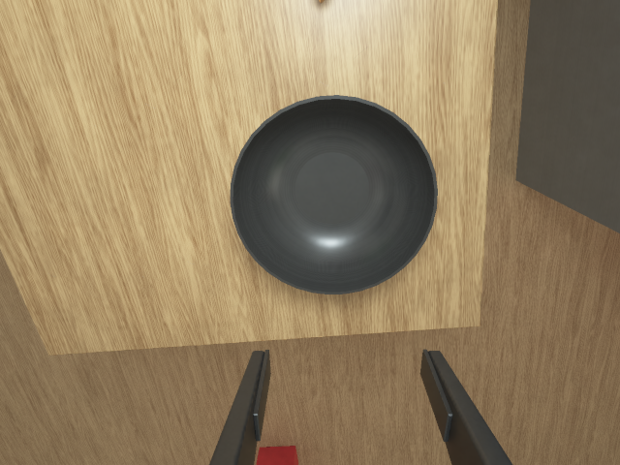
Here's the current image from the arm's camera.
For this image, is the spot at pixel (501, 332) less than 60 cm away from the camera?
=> No.
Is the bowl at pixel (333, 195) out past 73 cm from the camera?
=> No.
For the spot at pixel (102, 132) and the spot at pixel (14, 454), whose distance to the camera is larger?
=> The spot at pixel (14, 454).
